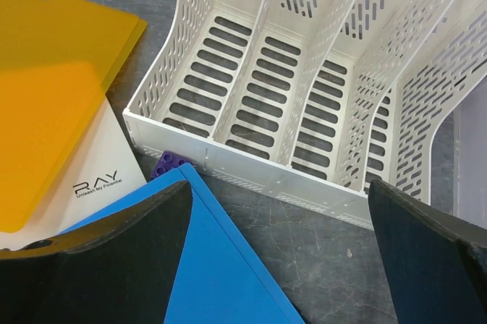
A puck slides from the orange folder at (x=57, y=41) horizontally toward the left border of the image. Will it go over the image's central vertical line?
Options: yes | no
no
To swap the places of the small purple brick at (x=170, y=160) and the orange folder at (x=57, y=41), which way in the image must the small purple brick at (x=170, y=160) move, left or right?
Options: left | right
left
